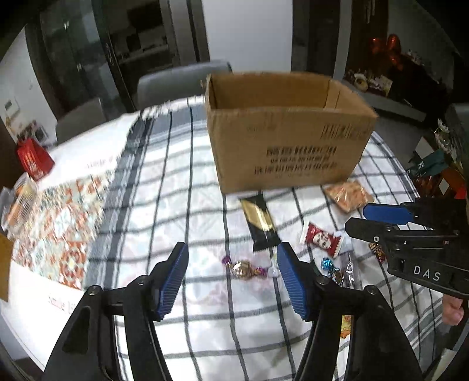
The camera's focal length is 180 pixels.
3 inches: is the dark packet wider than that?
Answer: No
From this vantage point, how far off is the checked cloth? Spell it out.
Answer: Seven inches
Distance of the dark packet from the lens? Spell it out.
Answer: Ten inches
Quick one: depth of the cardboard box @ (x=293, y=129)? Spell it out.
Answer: Seven inches
